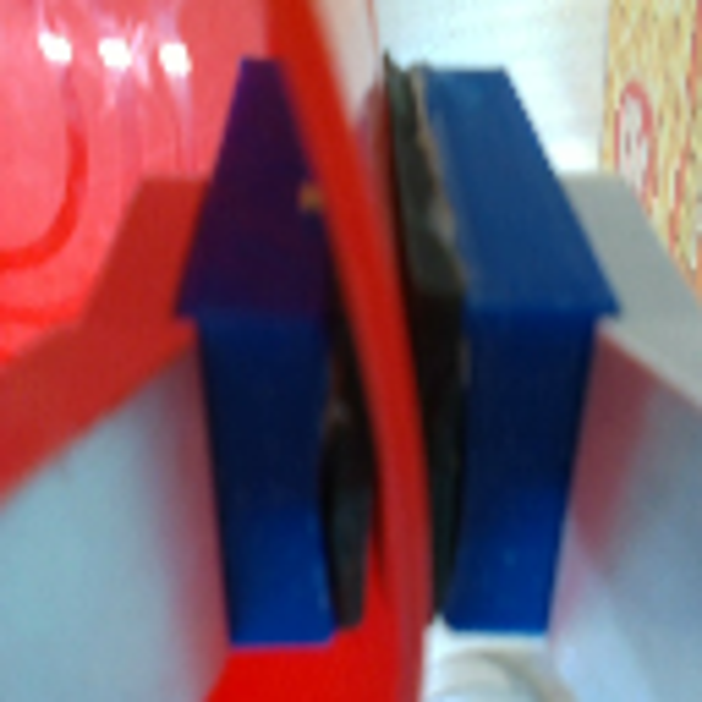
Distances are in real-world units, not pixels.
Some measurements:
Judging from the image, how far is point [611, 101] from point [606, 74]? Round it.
approximately 1 centimeter
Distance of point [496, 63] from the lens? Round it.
approximately 34 centimeters
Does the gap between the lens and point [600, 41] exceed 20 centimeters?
yes
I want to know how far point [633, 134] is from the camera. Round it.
approximately 32 centimeters
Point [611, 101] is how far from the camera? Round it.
approximately 34 centimeters
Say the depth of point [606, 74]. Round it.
approximately 34 centimeters
